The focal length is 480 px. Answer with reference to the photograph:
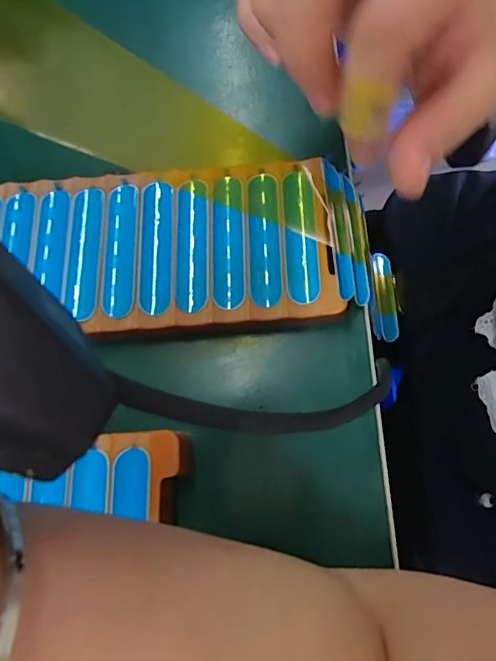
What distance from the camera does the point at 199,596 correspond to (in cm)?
9.8

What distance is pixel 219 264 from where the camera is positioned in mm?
207

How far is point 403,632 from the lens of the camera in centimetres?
12.5

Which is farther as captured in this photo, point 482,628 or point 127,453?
point 127,453

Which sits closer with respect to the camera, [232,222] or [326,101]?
[326,101]

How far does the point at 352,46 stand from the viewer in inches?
5.28

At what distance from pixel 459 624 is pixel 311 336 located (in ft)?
0.391

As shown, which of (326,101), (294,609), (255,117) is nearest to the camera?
(294,609)

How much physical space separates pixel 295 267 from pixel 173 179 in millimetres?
70

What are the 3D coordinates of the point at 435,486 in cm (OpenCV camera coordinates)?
(14.3, 11.7, 35.3)

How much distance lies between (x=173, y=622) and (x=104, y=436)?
0.384ft

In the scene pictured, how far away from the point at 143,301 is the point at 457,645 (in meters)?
0.160

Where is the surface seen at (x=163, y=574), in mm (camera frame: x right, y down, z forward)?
(-15, 45, 95)

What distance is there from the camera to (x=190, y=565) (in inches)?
4.11

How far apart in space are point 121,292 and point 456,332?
30.3cm

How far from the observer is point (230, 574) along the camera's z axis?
0.111 meters

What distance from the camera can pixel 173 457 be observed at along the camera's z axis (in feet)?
0.622

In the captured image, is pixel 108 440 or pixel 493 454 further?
pixel 493 454

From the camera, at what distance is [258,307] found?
0.198 metres

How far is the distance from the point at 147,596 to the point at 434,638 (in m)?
0.078

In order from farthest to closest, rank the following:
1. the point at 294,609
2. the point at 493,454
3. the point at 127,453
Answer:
the point at 493,454 → the point at 127,453 → the point at 294,609

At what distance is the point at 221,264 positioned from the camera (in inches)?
8.14

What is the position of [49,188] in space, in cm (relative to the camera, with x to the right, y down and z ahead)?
(-8.9, -6.6, 22.8)
